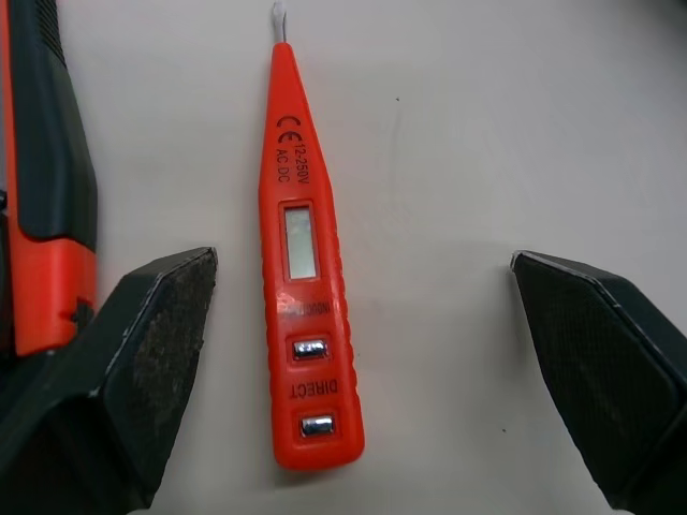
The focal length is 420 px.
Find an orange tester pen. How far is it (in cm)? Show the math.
Location: (306, 299)
Edge pixels: (261, 238), (337, 233)
Size in the image = sqrt((337 - 261)^2 + (238 - 233)^2) = 76 px
Physical size: about 1.7 cm
Distance from the camera = focal length * physical size / size in the image = 420 * 1.7 / 76 = 9.4 cm
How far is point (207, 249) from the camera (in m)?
0.091
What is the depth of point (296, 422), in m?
0.081
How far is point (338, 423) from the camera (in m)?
0.081
